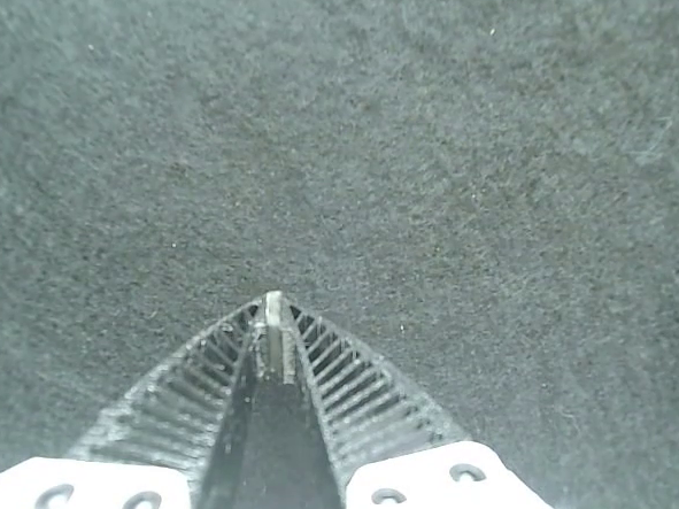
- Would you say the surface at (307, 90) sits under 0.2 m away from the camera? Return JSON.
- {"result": true}
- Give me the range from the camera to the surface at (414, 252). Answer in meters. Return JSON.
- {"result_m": 0.130}
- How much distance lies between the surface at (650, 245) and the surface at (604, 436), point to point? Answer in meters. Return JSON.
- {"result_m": 0.049}
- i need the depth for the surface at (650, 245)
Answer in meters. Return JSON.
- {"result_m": 0.132}
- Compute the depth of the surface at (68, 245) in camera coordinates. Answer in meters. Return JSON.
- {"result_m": 0.126}
